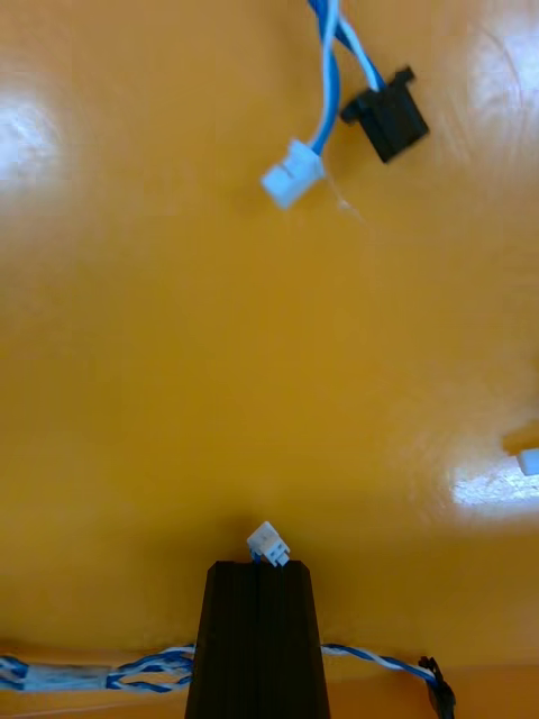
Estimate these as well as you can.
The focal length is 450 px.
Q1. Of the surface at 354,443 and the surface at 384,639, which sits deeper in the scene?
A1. the surface at 384,639

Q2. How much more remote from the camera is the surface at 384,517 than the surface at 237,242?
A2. 2.2 cm

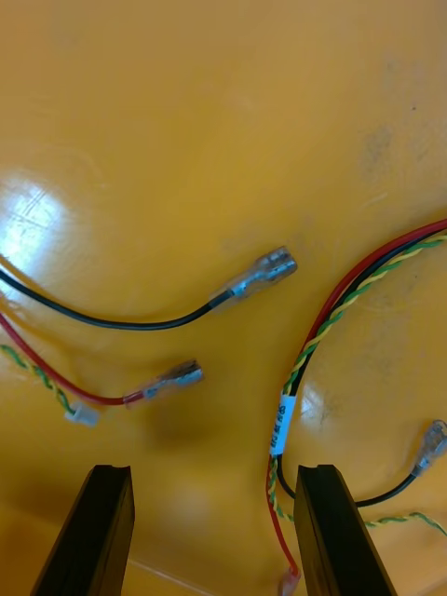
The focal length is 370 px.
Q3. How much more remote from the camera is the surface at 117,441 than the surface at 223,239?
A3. 2.7 cm

